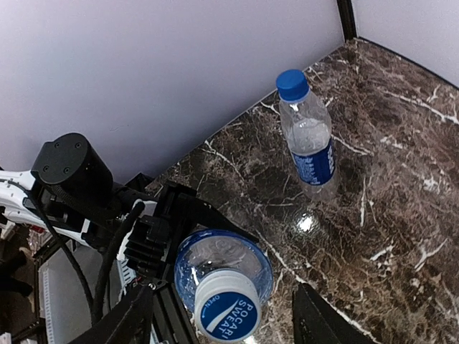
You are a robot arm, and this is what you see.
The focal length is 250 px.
> Which object is farther from the gripper's fingertips in 3D space, the white cap located at x=226, y=304 or the blue cap located at x=292, y=85? Return JSON.
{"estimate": "blue cap"}
> Camera-relative depth: does the bottle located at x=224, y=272 move closer or farther to get to the blue cap located at x=292, y=85? Return JSON.
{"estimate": "farther"}
> Moving the blue cap located at x=292, y=85 toward the bottle: up or down, as seen in the picture? Return JSON.
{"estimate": "down"}
